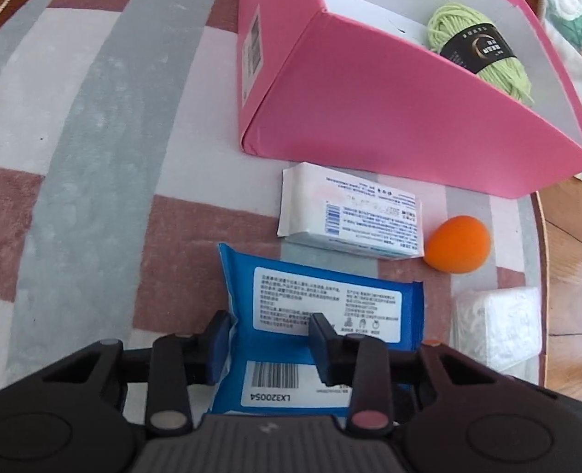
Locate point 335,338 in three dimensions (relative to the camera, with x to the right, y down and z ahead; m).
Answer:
(0.016, 0.036, 0.116)

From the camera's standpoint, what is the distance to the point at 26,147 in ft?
0.473

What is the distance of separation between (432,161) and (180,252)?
0.541 ft

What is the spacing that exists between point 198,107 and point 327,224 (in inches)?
4.04

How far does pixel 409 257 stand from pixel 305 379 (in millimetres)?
98

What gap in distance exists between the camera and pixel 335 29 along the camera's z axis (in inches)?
4.00

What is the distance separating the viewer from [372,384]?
2.95 inches

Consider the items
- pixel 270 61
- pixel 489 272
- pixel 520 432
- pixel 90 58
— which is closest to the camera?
pixel 520 432

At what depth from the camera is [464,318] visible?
21.5 centimetres

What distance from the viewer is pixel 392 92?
138 mm

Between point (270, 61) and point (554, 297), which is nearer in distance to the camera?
point (270, 61)

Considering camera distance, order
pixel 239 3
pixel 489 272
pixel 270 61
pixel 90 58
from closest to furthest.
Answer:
pixel 270 61
pixel 90 58
pixel 239 3
pixel 489 272

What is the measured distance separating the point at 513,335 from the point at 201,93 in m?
0.276

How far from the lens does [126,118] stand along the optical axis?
0.171 meters

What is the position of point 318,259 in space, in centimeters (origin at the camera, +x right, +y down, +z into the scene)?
(1.6, 1.3, 19.3)

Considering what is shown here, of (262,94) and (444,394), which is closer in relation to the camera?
(444,394)

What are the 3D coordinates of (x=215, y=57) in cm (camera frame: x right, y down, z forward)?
(-4.8, -12.0, 20.4)

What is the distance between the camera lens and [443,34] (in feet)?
0.851

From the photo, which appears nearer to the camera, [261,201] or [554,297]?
[261,201]

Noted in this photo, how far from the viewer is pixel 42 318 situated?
13.1cm

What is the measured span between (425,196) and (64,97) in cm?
25.2

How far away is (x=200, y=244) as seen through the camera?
0.171 m

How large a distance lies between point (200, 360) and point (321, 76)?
11.3cm
